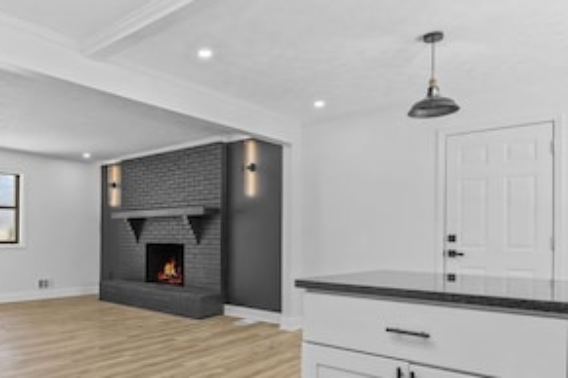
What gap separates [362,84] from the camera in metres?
4.67

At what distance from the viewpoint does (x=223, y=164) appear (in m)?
6.51

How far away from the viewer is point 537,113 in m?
4.76

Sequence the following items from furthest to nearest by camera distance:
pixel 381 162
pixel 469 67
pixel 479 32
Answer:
pixel 381 162, pixel 469 67, pixel 479 32

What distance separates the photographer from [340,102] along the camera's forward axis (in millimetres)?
5231

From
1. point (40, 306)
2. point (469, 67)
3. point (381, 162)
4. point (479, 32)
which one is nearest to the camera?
point (479, 32)

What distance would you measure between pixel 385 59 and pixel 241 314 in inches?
147

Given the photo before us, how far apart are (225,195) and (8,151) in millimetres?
3813

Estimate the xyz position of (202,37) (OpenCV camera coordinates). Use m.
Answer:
(-0.63, -1.08, 3.43)

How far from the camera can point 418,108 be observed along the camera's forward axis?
11.1 ft

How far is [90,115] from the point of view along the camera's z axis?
523 cm

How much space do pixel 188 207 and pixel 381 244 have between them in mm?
2733

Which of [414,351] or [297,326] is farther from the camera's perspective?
[297,326]

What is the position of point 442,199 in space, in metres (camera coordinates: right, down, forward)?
(1.53, 0.15, 5.10)

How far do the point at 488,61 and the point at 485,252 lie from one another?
5.81 feet

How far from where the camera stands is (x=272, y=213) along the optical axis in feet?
19.9

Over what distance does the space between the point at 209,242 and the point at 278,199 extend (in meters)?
1.25

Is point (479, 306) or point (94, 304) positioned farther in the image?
point (94, 304)

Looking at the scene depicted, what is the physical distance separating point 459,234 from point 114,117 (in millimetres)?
3954

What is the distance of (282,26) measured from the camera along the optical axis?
3349mm

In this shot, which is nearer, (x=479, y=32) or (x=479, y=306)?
(x=479, y=306)

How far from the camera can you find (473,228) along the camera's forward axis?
4.91 meters

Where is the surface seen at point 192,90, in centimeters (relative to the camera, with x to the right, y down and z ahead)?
(-92, -92, 443)
